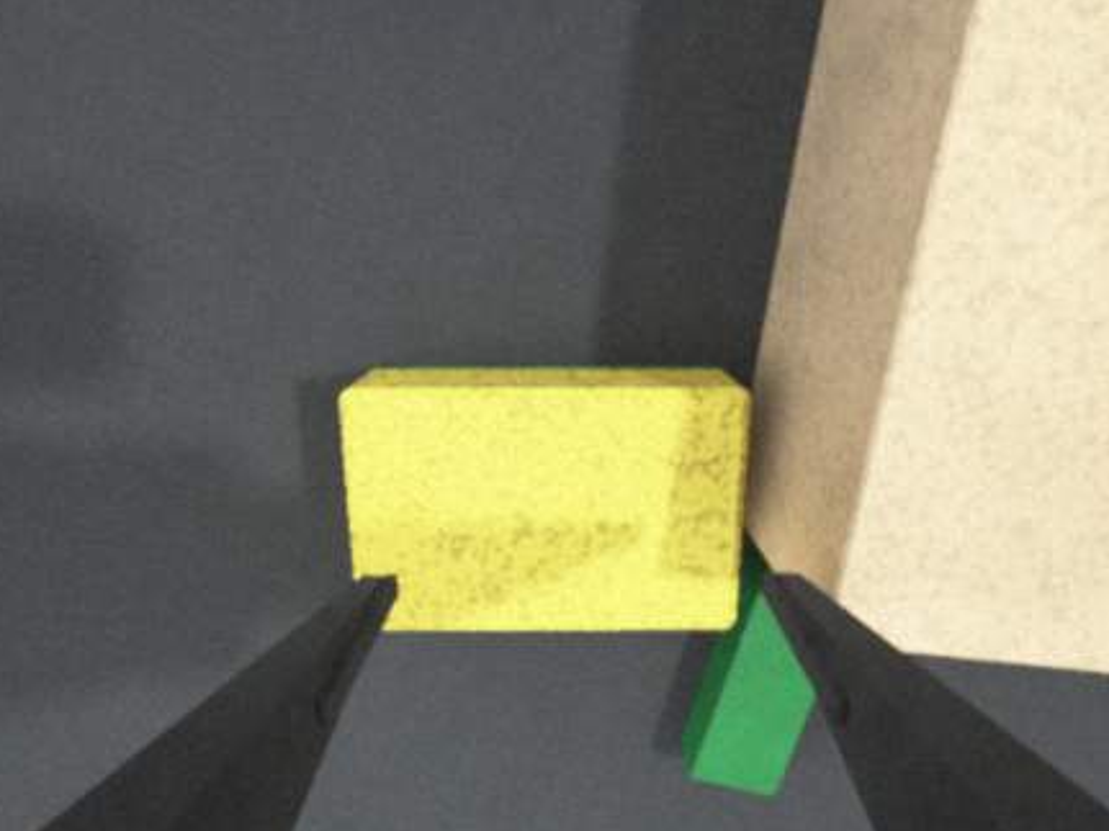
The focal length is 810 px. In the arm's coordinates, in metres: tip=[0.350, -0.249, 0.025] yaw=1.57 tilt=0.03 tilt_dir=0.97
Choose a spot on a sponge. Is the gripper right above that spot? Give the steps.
Sponge: pixel (549, 495)
Where the gripper would land: (573, 513)
Offset right in the picture: about -0.005 m
Offset up in the picture: about 0.004 m
Picture right, in the arm's axes = (cos(yaw), sin(yaw)) = (cos(1.57), sin(1.57)) = (0.001, 1.000)
Picture up, in the arm's axes = (-sin(yaw), cos(yaw)) = (-1.000, 0.001)
Move = offset right * picture right + offset up * picture up = -0.005 * (0.001, 1.000) + 0.004 * (-1.000, 0.001) = (-0.004, -0.005) m
New position = tip + move = (0.350, -0.249) + (-0.004, -0.005) = (0.346, -0.254) m
Distance to move = sqrt((-0.004)^2 + (-0.005)^2) = 0.006 m
Lined up (within 0.02 m)? 0.006 < 0.02, so yes
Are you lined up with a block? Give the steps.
Block: pixel (747, 698)
Where the gripper would land: (573, 513)
Offset right in the picture: about 0.048 m
Offset up in the picture: about -0.061 m
Picture right, in the arm's axes = (cos(yaw), sin(yaw)) = (cos(1.57), sin(1.57)) = (0.001, 1.000)
Picture up, in the arm's axes = (-sin(yaw), cos(yaw)) = (-1.000, 0.001)
Move = offset right * picture right + offset up * picture up = 0.048 * (0.001, 1.000) + (-0.061) * (-1.000, 0.001) = (0.061, 0.048) m
New position = tip + move = (0.350, -0.249) + (0.061, 0.048) = (0.411, -0.201) m
Distance to move = sqrt(0.061^2 + 0.048^2) = 0.078 m
Lined up (within 0.02 m)? 0.078 >= 0.02, so no
